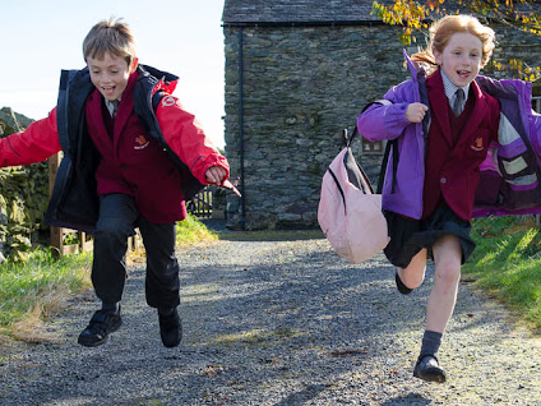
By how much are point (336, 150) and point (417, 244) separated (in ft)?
45.0

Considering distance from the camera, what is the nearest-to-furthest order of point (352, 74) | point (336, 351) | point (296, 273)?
1. point (336, 351)
2. point (296, 273)
3. point (352, 74)

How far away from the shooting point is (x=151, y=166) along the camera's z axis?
387 centimetres

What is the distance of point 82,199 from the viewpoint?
4.00 metres

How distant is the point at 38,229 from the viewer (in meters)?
9.16

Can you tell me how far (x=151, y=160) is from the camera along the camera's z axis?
3.87m

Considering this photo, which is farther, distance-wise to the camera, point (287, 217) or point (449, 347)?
point (287, 217)

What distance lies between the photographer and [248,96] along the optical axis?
56.5ft

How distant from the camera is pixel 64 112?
386 centimetres

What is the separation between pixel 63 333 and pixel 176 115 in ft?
8.20

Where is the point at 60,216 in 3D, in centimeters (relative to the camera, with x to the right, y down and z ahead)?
(-113, 7, 398)

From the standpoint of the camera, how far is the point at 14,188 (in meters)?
8.71

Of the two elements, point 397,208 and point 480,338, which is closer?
point 397,208

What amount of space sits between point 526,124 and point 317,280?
4.37 m

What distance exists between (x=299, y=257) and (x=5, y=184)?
13.1 ft

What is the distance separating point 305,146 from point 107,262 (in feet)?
44.2

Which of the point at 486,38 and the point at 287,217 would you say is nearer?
the point at 486,38

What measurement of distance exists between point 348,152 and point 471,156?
676mm

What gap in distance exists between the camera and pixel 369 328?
5280 mm

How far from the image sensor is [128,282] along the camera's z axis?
8.02 m

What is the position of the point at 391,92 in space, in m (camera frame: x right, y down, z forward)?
(0.62, -0.57, 3.78)

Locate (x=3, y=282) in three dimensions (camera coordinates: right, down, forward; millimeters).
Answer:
(-2335, 698, 6476)

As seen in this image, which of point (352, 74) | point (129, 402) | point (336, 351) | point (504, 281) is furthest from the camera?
point (352, 74)
